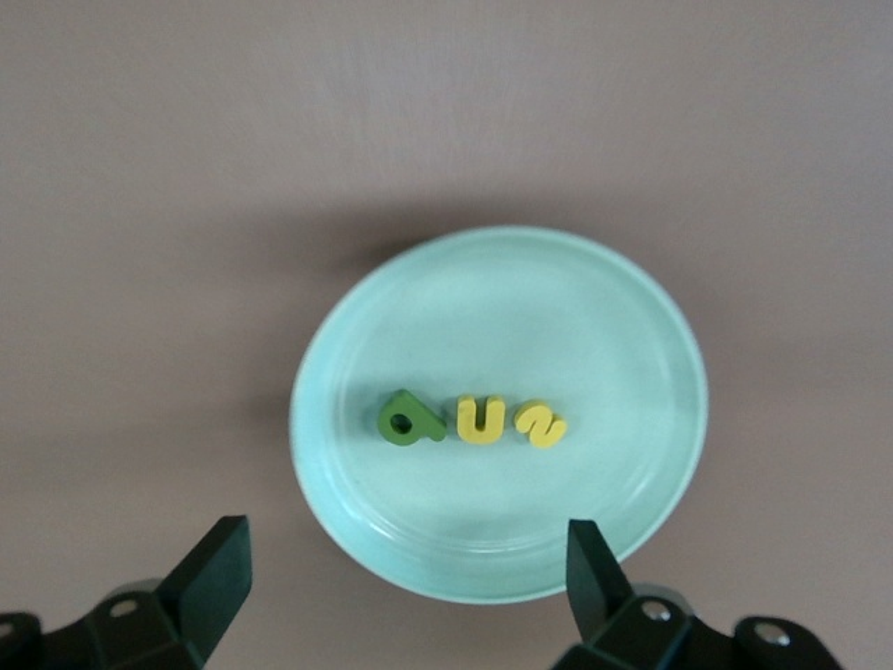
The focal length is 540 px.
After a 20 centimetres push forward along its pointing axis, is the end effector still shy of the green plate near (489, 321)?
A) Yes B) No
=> B
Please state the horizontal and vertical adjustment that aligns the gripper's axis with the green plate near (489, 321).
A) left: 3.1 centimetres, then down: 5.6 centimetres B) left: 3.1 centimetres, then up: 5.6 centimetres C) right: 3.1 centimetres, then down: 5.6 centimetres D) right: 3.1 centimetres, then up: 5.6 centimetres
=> D
